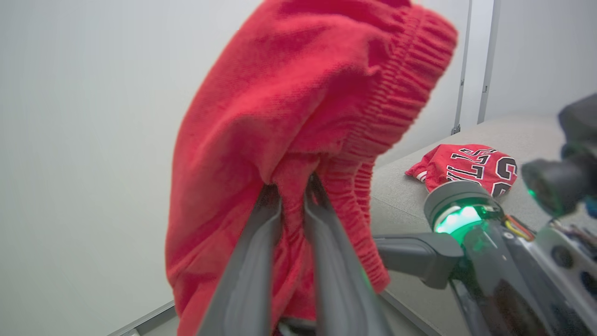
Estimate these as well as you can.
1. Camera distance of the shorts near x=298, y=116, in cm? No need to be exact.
Around 8 cm.
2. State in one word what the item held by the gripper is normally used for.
Wearing
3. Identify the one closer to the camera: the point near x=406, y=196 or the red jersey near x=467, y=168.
The red jersey is the nearer one.
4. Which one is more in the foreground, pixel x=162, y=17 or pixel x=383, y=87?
Pixel x=383, y=87 is nearer the lens.
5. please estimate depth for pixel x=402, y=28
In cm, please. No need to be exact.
Somewhere near 8 cm.
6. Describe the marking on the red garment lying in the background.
It has large black lettering with white outlines.
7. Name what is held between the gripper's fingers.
A red piece of clothing.
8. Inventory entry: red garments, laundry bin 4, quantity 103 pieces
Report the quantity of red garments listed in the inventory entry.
The entry lists 103 pieces.
